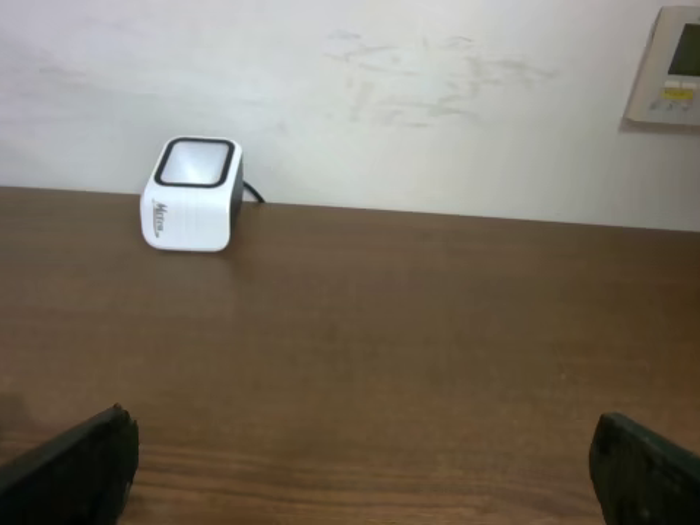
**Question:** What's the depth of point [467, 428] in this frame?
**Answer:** Depth: 31.3 centimeters.

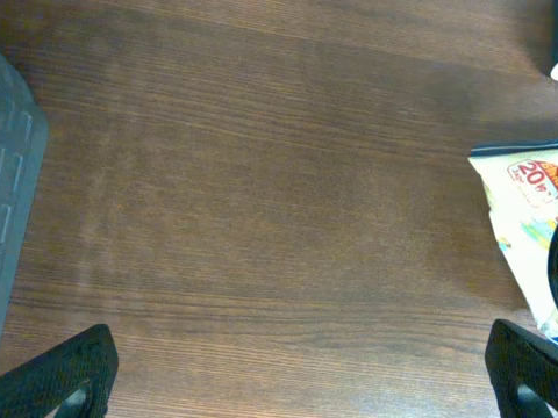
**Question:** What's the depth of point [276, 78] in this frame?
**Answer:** Depth: 34.7 centimeters.

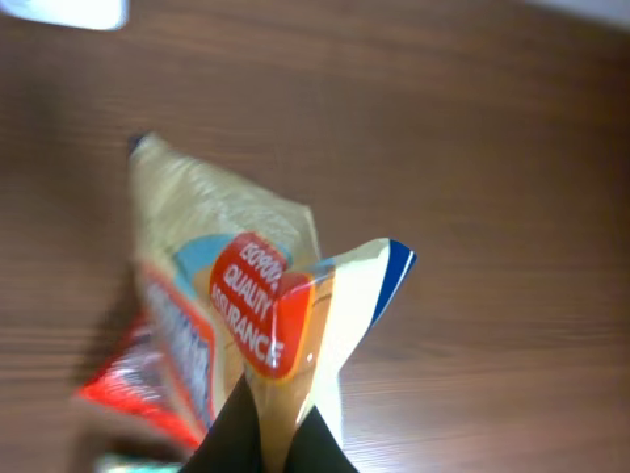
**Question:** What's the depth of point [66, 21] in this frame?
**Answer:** Depth: 31.1 centimeters.

